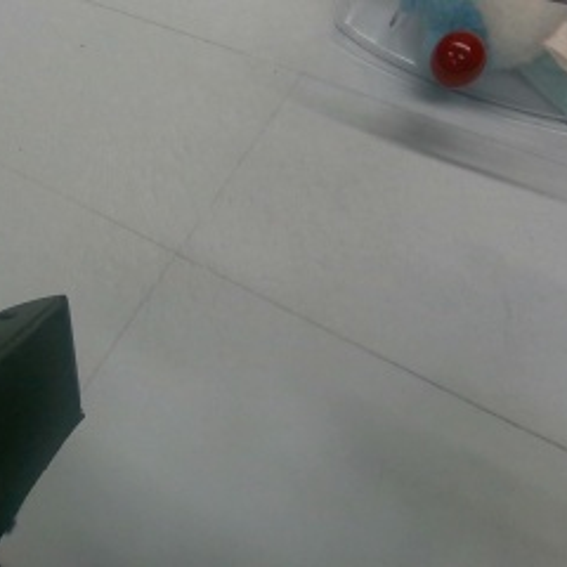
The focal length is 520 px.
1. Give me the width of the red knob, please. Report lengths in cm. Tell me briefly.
1.6 centimetres, roughly.
